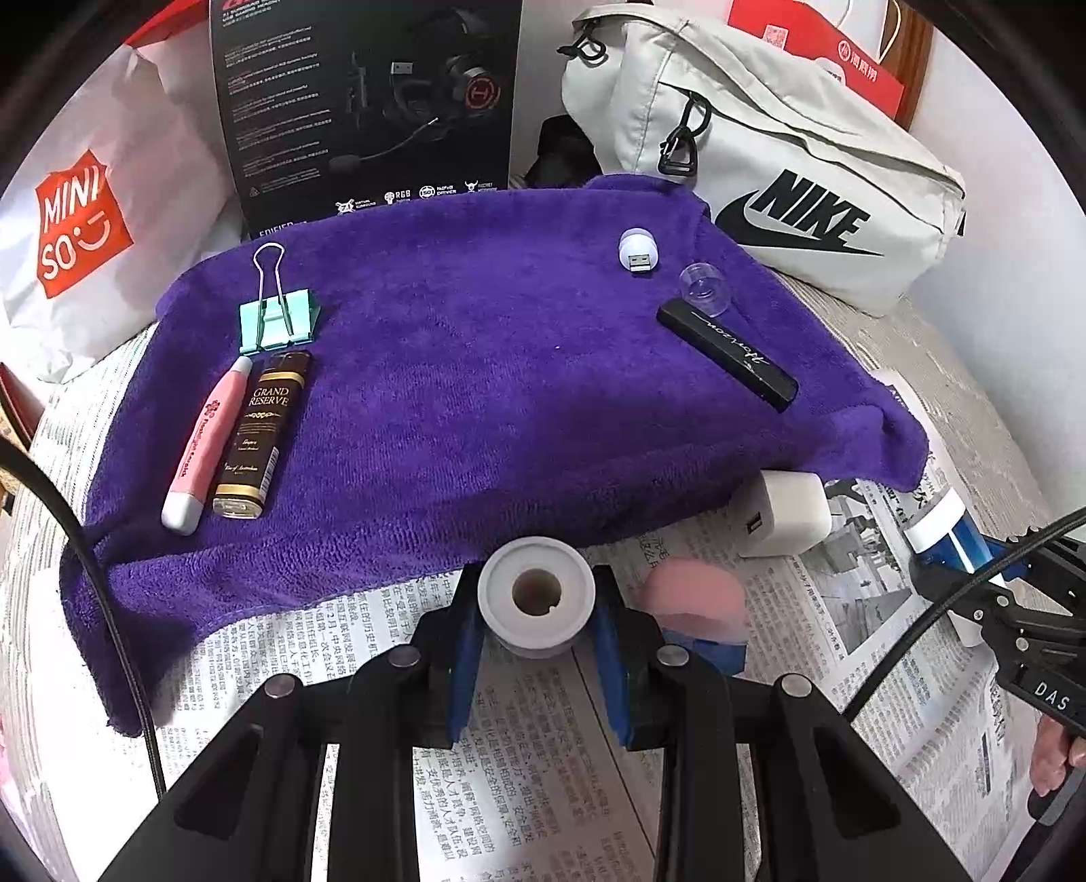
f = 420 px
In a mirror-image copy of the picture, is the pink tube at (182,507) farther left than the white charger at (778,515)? No
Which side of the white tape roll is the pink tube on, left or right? Left
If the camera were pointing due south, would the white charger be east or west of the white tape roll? West
